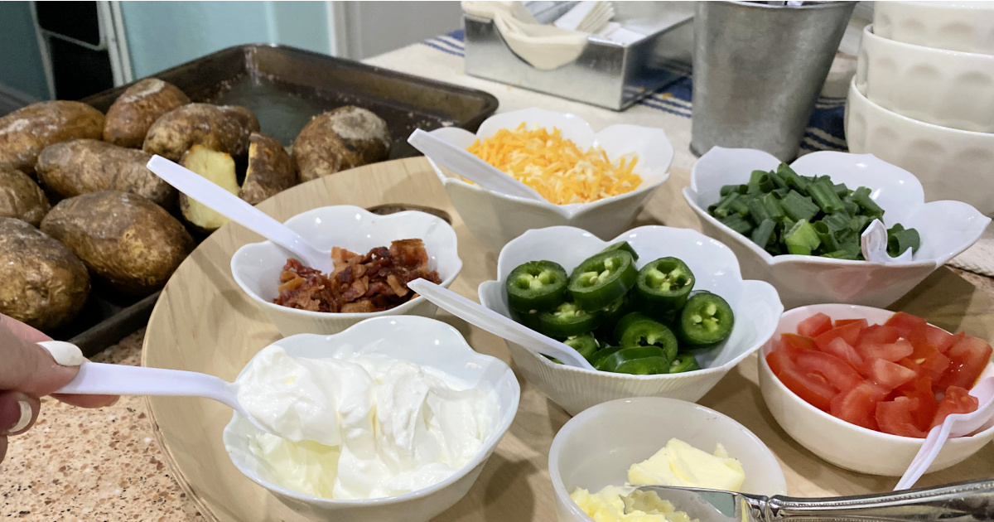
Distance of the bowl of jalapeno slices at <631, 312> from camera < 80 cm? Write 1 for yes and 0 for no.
1

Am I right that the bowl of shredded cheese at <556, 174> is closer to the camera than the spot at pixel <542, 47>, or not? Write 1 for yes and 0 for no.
1

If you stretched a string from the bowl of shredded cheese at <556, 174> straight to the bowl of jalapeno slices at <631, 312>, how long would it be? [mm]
120 mm.

